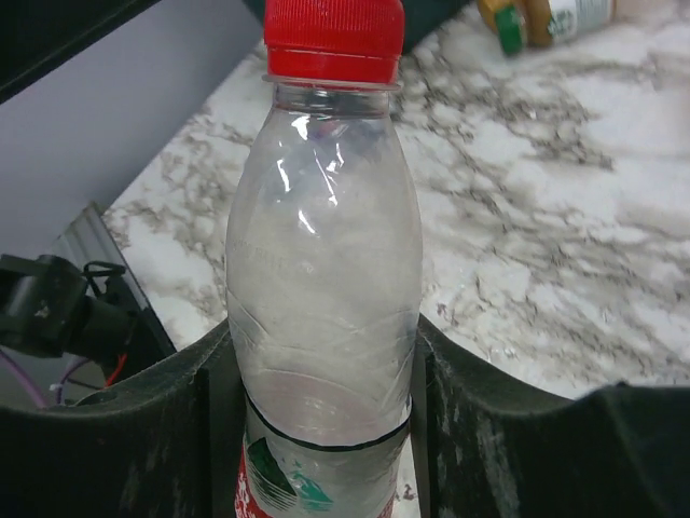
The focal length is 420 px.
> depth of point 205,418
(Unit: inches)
Estimated at 3.7 inches.
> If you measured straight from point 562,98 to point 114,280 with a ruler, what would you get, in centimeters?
My estimate is 54.5 centimeters.
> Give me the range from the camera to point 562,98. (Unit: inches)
Somewhere near 14.6 inches.
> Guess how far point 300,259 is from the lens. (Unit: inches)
It's about 3.7 inches away.
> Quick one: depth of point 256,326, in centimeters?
That's 10.0 centimeters.
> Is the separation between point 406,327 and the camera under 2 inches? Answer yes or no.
no
